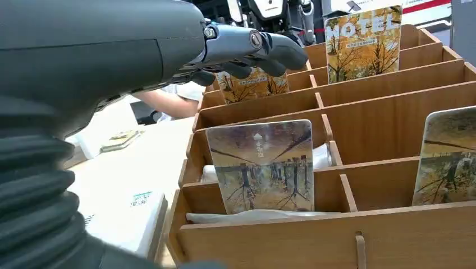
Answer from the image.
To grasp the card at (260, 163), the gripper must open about 50 mm.
